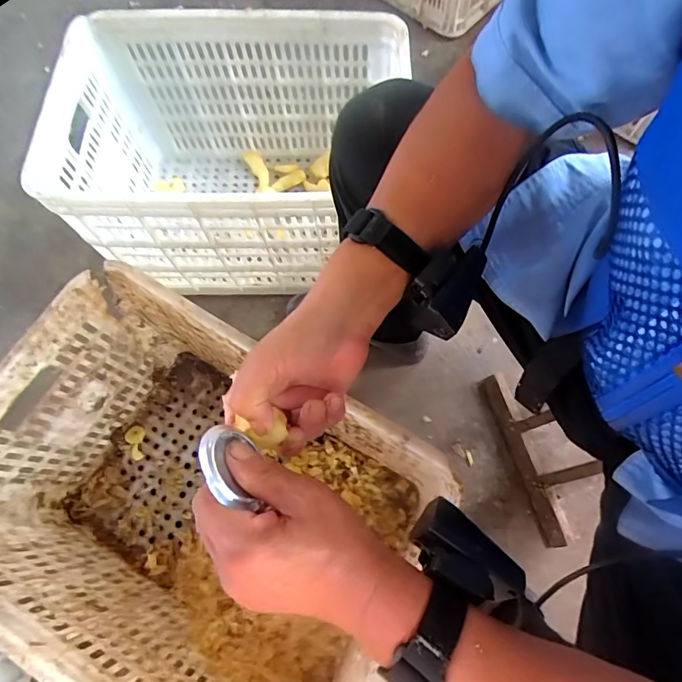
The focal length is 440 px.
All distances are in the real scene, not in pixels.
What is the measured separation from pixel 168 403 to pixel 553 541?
674 mm

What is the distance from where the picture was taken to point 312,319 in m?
0.292

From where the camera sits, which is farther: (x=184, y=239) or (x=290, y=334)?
(x=184, y=239)

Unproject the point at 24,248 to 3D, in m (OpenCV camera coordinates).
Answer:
(-0.629, -0.185, 0.914)

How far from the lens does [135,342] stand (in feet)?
2.186

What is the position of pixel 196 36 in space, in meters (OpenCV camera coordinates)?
(-0.221, -0.467, 0.694)

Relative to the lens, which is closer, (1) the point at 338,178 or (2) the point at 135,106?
(1) the point at 338,178

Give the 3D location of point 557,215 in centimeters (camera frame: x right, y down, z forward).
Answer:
(19.0, -11.1, 37.5)

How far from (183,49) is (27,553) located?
761 mm

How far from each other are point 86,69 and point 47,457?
594 mm

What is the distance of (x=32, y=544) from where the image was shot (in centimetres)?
58.7

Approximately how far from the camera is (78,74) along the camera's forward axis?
0.703m

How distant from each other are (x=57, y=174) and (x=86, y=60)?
0.743 ft

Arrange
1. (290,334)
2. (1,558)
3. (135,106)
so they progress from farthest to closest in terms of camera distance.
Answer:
(135,106), (1,558), (290,334)

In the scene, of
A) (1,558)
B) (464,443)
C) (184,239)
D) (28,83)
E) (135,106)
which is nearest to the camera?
(1,558)

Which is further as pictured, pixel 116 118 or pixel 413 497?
pixel 116 118

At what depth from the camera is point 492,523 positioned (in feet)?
2.290

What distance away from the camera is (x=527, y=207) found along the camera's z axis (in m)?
0.378

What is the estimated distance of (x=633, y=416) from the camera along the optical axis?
0.266m

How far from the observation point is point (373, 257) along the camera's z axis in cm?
30.7

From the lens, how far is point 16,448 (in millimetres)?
565

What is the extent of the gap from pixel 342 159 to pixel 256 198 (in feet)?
0.643

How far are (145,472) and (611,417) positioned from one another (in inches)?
27.27
